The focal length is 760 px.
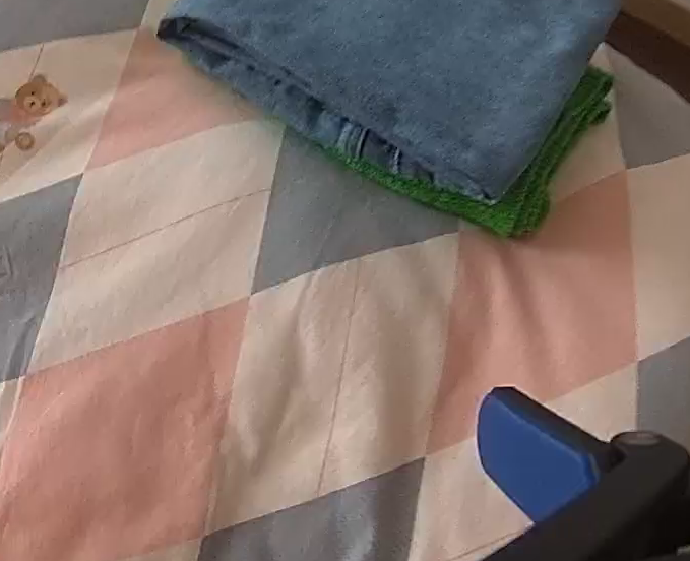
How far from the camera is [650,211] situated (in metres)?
0.461

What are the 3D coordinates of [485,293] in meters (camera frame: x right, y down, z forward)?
(0.082, 0.008, 0.437)

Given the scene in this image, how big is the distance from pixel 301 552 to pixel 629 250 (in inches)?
10.32

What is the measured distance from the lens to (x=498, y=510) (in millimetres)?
380

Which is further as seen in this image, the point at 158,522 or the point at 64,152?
the point at 64,152

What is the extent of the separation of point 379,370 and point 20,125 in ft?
0.925

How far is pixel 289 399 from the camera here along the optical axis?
1.320 ft

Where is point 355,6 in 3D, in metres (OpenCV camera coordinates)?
(0.009, -0.164, 0.434)

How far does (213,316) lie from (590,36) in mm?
291

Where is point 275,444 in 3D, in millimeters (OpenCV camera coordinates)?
(-35, 87, 393)

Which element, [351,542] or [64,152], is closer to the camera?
[351,542]

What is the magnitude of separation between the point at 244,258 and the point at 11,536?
0.669 ft

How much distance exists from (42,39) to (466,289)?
0.337 meters

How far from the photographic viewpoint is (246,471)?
386 millimetres

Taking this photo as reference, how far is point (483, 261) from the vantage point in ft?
1.463

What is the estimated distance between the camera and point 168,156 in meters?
0.459

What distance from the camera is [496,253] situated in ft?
1.472

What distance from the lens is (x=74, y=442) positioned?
1.246 feet

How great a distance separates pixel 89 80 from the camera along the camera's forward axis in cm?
48.3

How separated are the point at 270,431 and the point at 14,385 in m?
0.146
